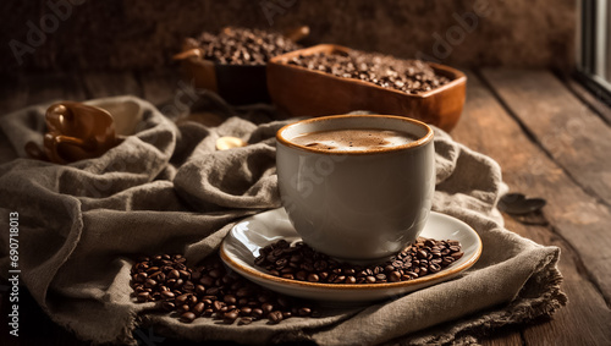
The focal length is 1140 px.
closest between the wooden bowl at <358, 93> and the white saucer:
white saucer
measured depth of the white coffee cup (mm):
657
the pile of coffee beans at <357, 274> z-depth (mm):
672
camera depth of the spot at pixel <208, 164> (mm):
799
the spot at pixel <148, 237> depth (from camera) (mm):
735
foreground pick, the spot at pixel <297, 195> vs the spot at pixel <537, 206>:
spot at pixel <297, 195>
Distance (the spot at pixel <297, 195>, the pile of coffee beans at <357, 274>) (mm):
59
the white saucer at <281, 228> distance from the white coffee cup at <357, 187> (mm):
99
